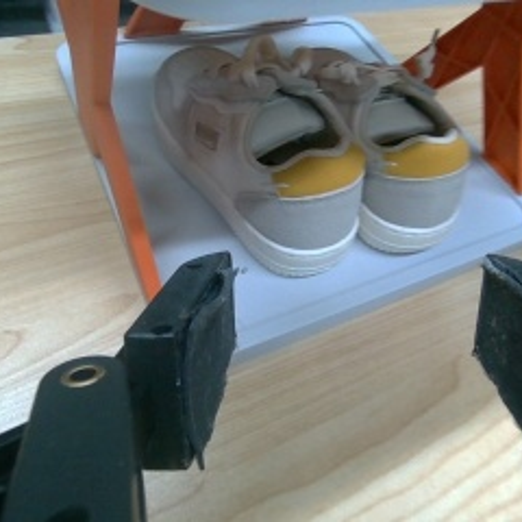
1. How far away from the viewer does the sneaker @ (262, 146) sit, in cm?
21.3 centimeters.
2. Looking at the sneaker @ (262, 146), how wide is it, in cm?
8.1 centimeters.
